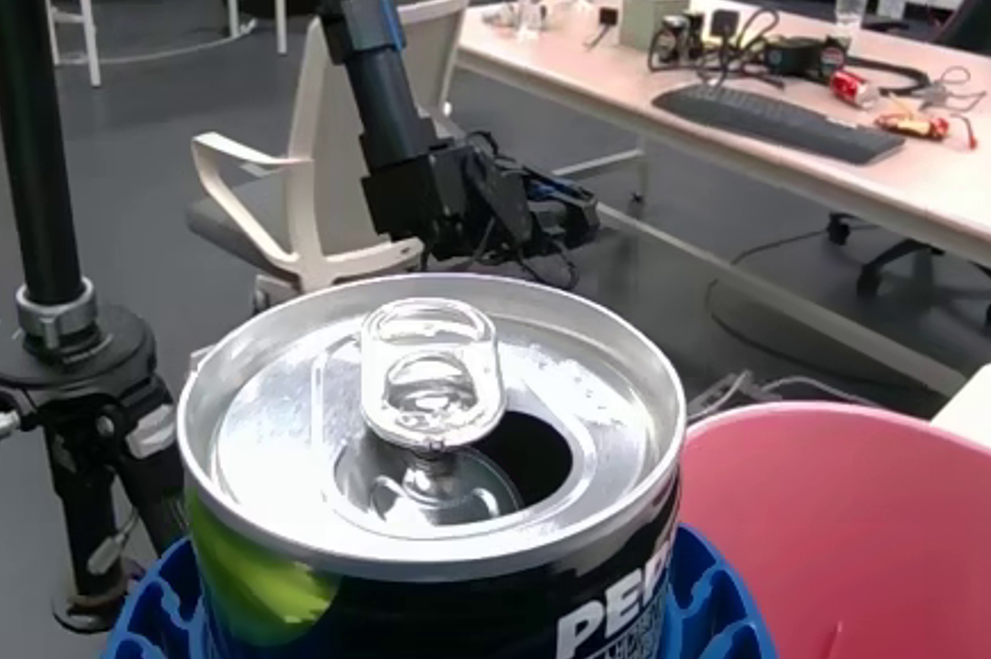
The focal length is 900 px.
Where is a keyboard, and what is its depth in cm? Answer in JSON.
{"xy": [742, 112], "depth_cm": 164.1}
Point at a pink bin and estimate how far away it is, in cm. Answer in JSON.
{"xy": [873, 573], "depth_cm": 34.8}
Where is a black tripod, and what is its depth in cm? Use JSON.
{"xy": [98, 396], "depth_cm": 51.5}
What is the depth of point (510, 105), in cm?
428.9
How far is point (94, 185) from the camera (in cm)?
327.9
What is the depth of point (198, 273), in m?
2.662
